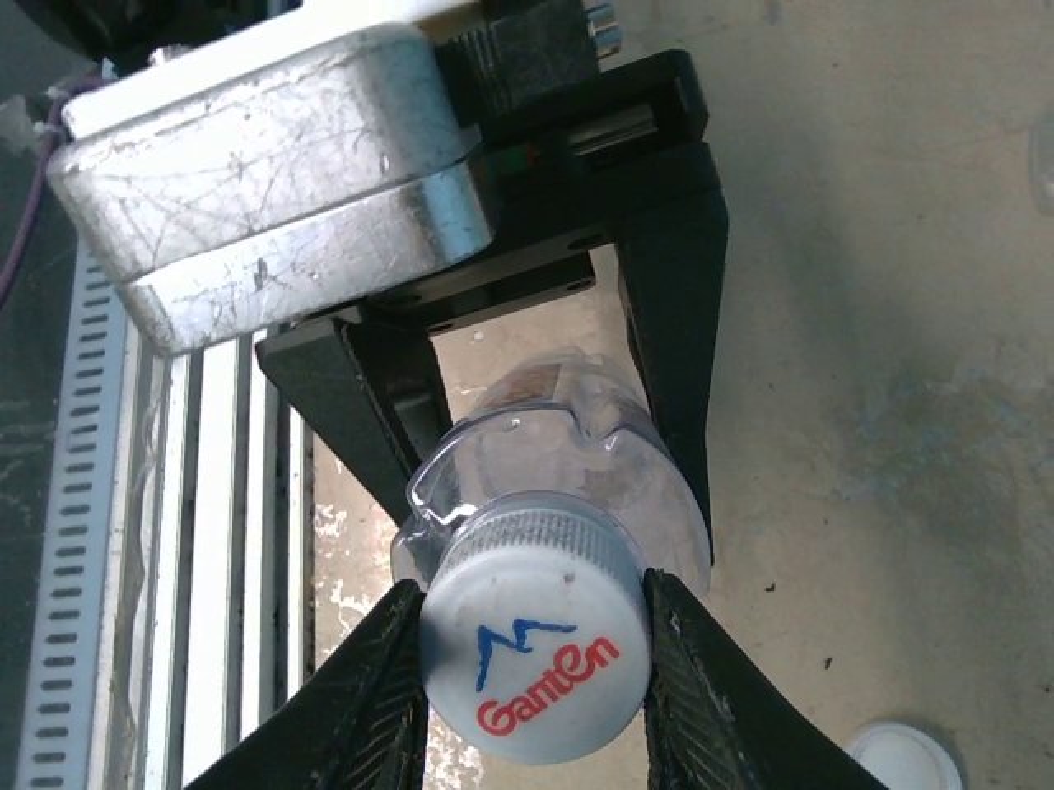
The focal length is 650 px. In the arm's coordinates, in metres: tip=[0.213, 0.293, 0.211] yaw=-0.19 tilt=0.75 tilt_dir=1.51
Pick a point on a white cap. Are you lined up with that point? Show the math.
White cap: at (529, 650)
Spot straight below the gripper: (537, 610)
Offset right in the image ≈ 0.001 m
Offset up in the image ≈ -0.004 m
Image right, in the arm's axes = (cos(yaw), sin(yaw)) = (cos(-0.19), sin(-0.19)) = (0.982, -0.189)
Image up, in the arm's axes = (-sin(yaw), cos(yaw)) = (0.189, 0.982)
Move = offset right * image right + offset up * image up = 0.001 * (0.982, -0.189) + (-0.004) * (0.189, 0.982) = (0.000, -0.004) m
Target = tip + move = (0.213, 0.293) + (0.000, -0.004) = (0.213, 0.289) m
Distance to move = sqrt(0.000^2 + (-0.004)^2) = 0.004 m
Lined up (within 0.02 m)? 0.004 < 0.02, so yes
